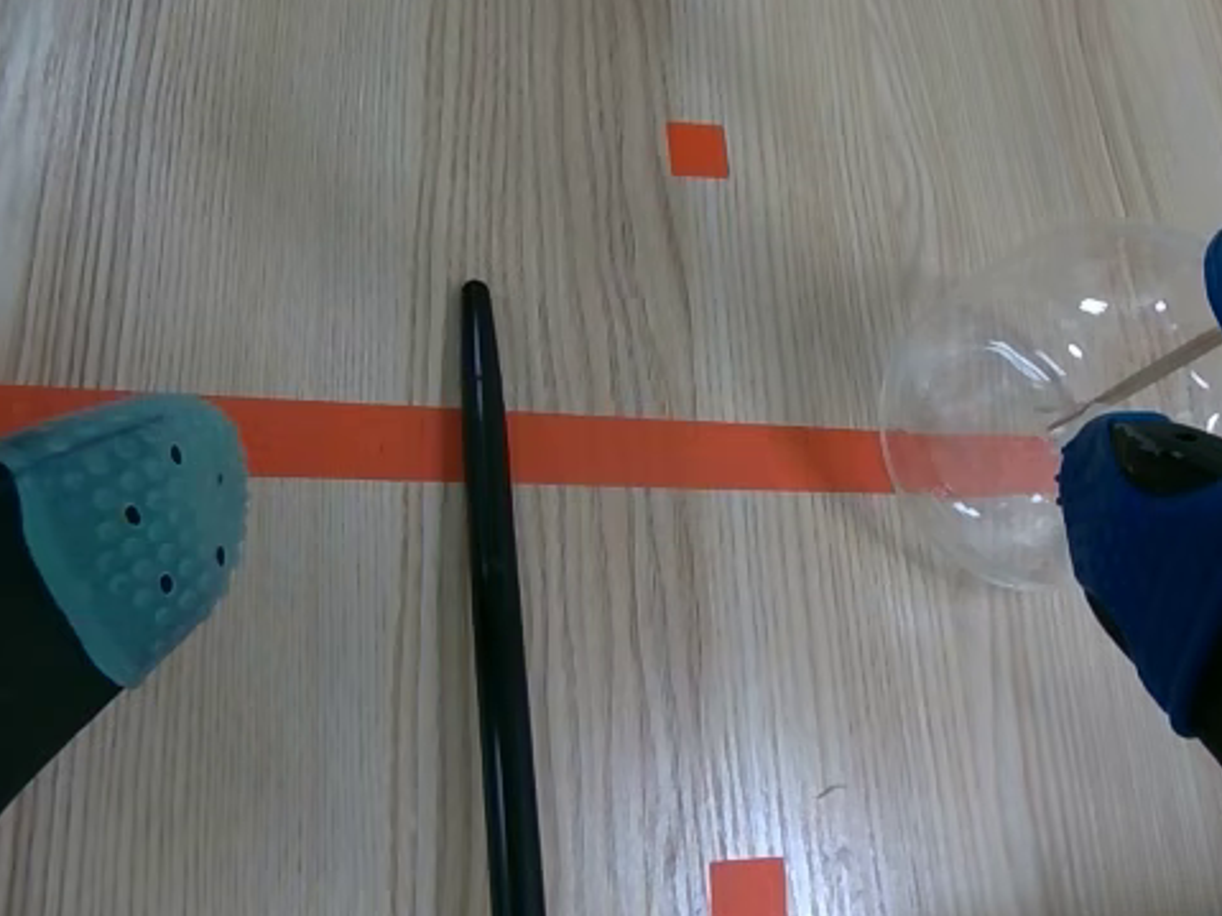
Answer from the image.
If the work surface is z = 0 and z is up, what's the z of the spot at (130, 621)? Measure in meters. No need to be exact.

0.15

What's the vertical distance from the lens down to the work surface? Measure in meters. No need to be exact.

0.25

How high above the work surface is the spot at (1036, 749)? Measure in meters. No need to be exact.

0.00

